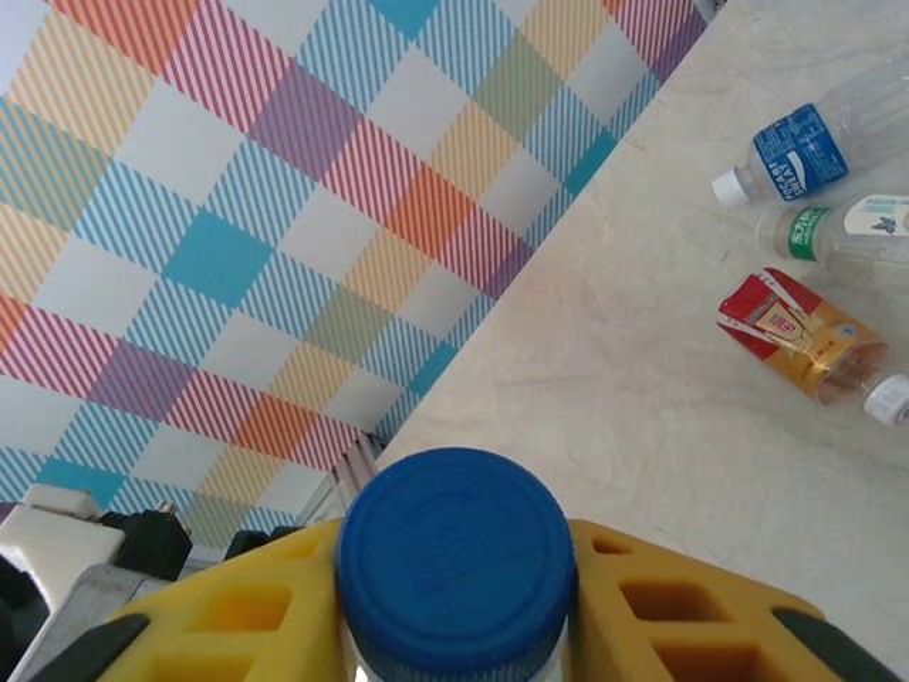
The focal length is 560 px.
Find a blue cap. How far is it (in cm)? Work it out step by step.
Position in the image: (456, 574)
Edge pixels: (335, 564), (574, 564)
Size in pixels = 574 - 335 = 239 px
Actual size ≈ 3.2 cm
Depth = focal length × actual size / size in pixels = 560 × 3.2 / 239 = 7.5 cm
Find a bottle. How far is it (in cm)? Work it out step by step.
Position in the image: (834, 135)
Edge pixels: (803, 106), (840, 178)
Size in pixels = √((840 - 803)² + (178 - 106)²) = 81 px
Actual size ≈ 6.2 cm
Depth = focal length × actual size / size in pixels = 560 × 6.2 / 81 = 42.9 cm
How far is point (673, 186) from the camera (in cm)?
57.2
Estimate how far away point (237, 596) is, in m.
0.070
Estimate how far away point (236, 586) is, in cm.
7.0
